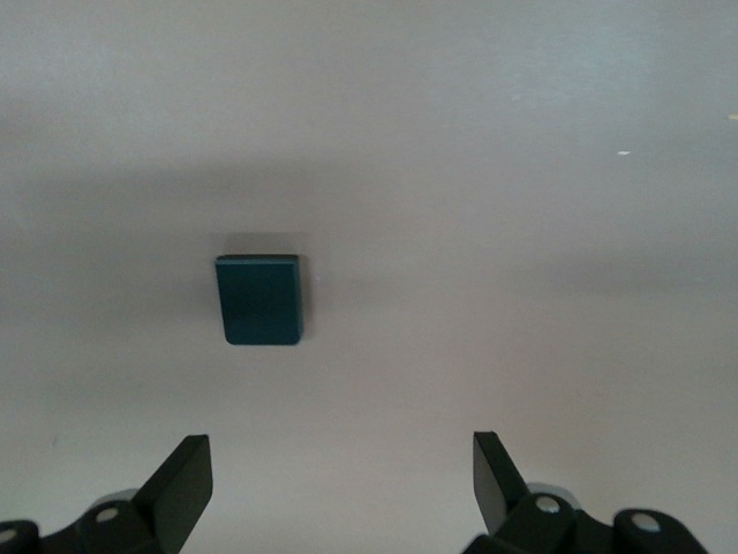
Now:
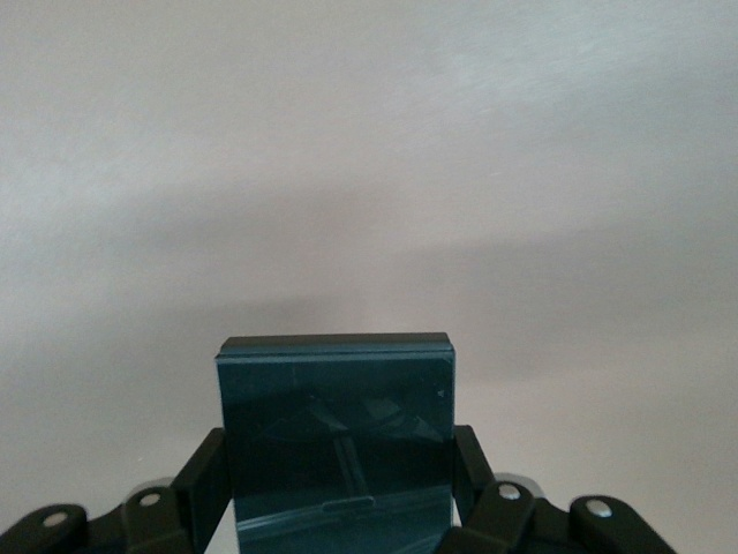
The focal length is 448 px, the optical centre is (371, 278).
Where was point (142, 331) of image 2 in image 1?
[200, 228]
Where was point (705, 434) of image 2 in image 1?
[562, 368]
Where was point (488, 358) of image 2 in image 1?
[423, 287]
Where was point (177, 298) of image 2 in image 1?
[227, 210]
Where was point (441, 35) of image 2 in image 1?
[423, 71]
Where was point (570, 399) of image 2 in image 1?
[474, 326]
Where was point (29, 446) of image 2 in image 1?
[110, 293]
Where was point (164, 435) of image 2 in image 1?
[200, 302]
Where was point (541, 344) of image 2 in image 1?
[460, 284]
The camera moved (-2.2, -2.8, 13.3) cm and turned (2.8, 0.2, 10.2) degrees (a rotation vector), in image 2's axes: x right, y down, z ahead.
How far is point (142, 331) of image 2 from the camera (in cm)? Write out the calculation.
Match in image 1: (200, 228)
Lens distortion: small
With the camera's turn undone = (200, 228) rotated by (-2.8, -0.2, -10.2) degrees = (194, 281)
Shift in x = 194 - 142 = 52 px
Pixels from centre = 194 - 371 = -177 px
Depth = (focal length · move right - pixels from centre · move ahead) / shift = (448 · (-2.2) - (-177) · 13.3) / 52 = (-985.6 - (-2354.1)) / 52 = 1368.5 / 52 = 26.3 cm
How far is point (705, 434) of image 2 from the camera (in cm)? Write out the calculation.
Match in image 1: (562, 368)
Lens distortion: small
With the camera's turn undone = (562, 368) rotated by (-2.8, -0.2, -10.2) degrees = (577, 355)
Shift in x = 577 - 705 = -128 px
Pixels from centre = 577 - 371 = 206 px
Depth = (focal length · move right - pixels from centre · move ahead) / shift = (448 · (-2.2) - 206 · 13.3) / (-128) = (-985.6 - 2739.8) / (-128) = -3725.4 / (-128) = 29.1 cm
